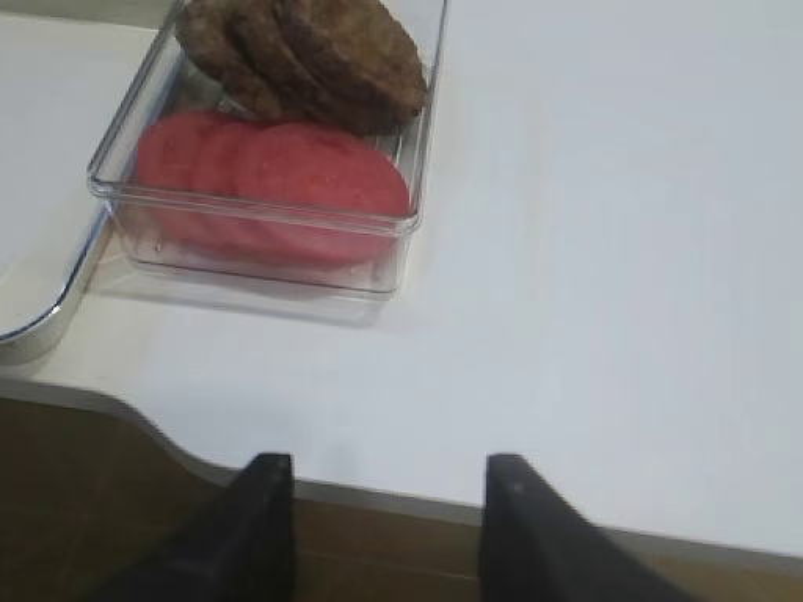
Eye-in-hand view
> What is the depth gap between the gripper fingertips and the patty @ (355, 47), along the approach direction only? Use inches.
11.9 inches
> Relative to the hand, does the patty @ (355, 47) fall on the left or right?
Left
